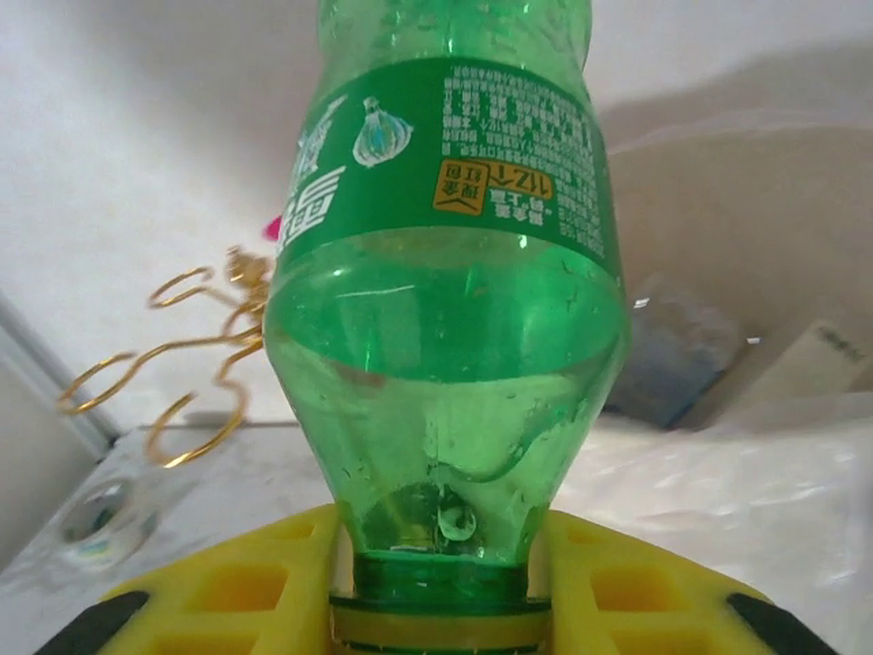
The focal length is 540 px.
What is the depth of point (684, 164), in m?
0.348
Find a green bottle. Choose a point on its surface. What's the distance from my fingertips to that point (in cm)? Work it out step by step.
Where the fingertips would meet: at (439, 539), depth ≈ 9.3 cm
Green bottle: at (446, 321), depth ≈ 6.7 cm
Ahead = object depth − fingertip depth = 6.7 − 9.3 = -2.6 cm
Right of the fingertips ≈ 0.1 cm
Down from the fingertips ≈ -3.7 cm
Distance = √(ahead² + right² + down²) = √((-2.6)² + 0.1² + (-3.7)²) = 4.5 cm
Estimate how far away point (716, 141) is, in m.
0.334
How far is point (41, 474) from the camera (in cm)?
79.5
